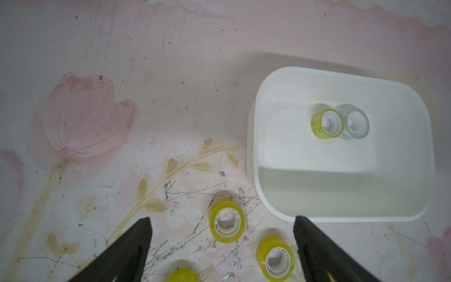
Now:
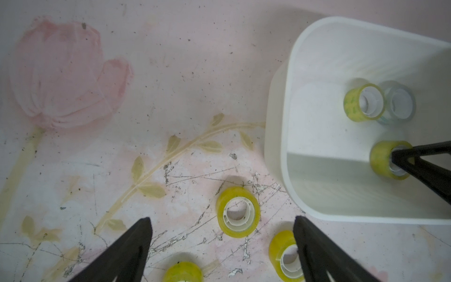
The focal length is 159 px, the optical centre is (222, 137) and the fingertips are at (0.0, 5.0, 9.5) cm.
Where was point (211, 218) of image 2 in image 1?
[204, 228]
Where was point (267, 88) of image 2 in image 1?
[246, 116]
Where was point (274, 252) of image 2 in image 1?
[260, 255]
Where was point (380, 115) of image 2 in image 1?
[341, 133]
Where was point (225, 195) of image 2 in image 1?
[216, 207]
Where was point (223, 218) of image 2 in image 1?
[214, 227]
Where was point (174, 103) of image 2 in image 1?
[172, 133]
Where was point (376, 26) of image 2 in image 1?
[321, 71]
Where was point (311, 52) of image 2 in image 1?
[277, 88]
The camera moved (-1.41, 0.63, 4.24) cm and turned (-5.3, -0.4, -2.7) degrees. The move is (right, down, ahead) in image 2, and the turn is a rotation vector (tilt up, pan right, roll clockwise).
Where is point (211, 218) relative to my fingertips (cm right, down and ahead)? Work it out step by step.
Same point in image 1: (204, 228)
Lens distortion: small, but non-square pixels can throw off triangulation
Depth by eye ~ 18.5 cm
Right of the camera ~ -1.4 cm
Down from the camera ~ 8.9 cm
From the fingertips = (right, down, depth) - fingertips = (-1.4, 8.9, 18.5) - (0.0, 5.0, 9.5) = (-1.4, 3.9, 9.0) cm
Is that point where the fingertips would close? no
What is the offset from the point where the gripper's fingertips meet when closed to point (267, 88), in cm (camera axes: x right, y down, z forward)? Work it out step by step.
Same point in image 1: (246, 116)
Lens distortion: small
Without the rotation = (246, 116) rotated by (5.3, 0.4, 2.7) degrees = (249, 102)
Disparity in x = 249 - 267 = -18 px
Pixels from centre = 249 - 222 = 27 px
Depth = (focal length * move right - pixels from centre * move ahead) / disparity = (159 * (-1.41) - 27 * 4.24) / (-18) = (-224.19 - 114.48) / (-18) = -338.67 / (-18) = 18.8 cm
Right of the camera ~ 5.3 cm
Down from the camera ~ -5.4 cm
From the fingertips = (right, down, depth) - fingertips = (5.3, -5.4, 18.8) - (0.0, 5.0, 9.5) = (5.3, -10.4, 9.3) cm
Is that point where the fingertips would close? no
